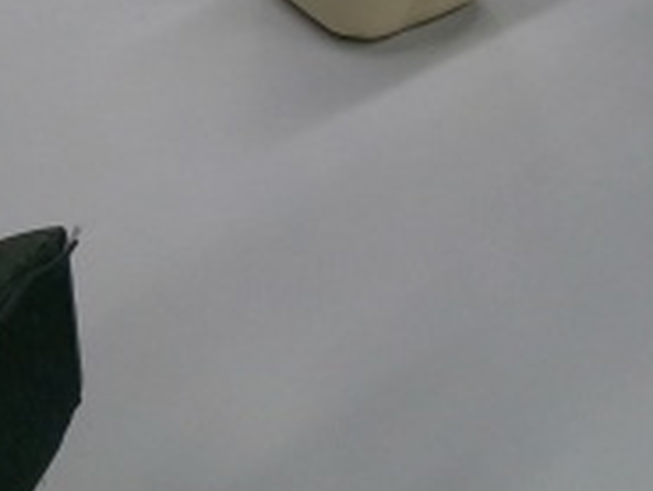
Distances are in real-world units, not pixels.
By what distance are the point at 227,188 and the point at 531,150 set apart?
104mm

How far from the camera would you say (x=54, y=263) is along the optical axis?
0.09 m

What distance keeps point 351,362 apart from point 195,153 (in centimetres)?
9.7

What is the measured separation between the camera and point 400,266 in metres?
0.23

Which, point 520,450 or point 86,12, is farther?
point 86,12

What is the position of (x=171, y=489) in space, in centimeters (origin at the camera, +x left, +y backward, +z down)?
(3.7, -18.4, 5.8)

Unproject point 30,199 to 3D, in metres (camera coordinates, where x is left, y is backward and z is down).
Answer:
(0.096, -0.246, -0.015)

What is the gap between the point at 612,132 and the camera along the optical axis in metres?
0.27

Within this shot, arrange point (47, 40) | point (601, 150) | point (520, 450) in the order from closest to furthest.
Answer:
1. point (520, 450)
2. point (601, 150)
3. point (47, 40)

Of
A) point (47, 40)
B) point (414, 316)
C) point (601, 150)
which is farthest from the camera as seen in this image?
point (47, 40)

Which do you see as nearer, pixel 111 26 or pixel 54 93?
pixel 54 93

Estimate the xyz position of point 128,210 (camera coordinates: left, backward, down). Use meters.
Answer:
(0.063, -0.243, -0.011)

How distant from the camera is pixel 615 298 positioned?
0.729 feet

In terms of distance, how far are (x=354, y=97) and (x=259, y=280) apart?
9.1 centimetres

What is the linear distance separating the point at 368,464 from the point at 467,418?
0.03 metres

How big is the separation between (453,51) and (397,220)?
95 millimetres

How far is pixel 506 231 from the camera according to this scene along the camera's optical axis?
23.9 centimetres

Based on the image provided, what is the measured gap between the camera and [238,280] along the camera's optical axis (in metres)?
0.23

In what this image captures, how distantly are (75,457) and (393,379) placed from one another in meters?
0.08

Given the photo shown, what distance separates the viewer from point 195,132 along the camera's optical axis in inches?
10.56

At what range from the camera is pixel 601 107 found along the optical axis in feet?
0.91

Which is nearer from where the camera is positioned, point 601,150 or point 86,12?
point 601,150

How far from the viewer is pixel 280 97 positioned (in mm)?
281
